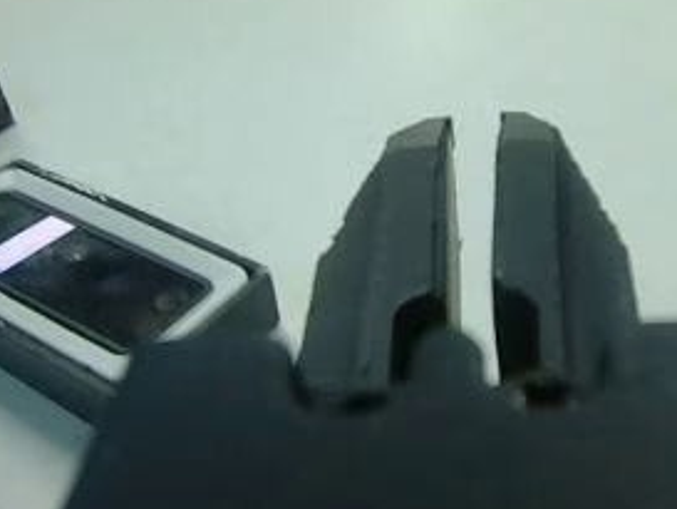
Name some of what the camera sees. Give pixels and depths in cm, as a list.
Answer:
- box [226, 284]: 20.2 cm

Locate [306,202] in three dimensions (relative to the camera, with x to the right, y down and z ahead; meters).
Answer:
(-0.011, -0.018, 0.261)

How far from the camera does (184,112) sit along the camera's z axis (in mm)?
314

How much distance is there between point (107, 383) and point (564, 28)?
0.877 feet

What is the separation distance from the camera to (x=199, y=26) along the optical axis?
0.378 metres

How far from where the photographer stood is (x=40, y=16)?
0.401 metres

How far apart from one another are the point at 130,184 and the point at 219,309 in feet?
0.336

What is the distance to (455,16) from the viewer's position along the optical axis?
1.192 feet

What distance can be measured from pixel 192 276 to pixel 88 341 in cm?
2.8

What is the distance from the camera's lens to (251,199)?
0.265m

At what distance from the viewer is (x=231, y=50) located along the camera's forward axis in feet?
1.155

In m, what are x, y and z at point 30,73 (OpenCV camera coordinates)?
(-0.136, -0.082, 0.352)

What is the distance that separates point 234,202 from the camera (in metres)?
0.266

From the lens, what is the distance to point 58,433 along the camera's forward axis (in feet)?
0.659
